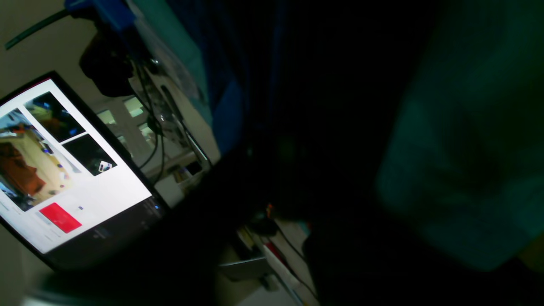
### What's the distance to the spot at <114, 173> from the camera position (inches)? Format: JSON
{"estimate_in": 25.2}

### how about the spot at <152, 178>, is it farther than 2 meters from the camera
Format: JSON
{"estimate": false}

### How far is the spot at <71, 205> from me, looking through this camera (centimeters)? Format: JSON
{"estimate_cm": 62.1}

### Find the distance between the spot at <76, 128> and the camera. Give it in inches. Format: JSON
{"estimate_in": 21.7}

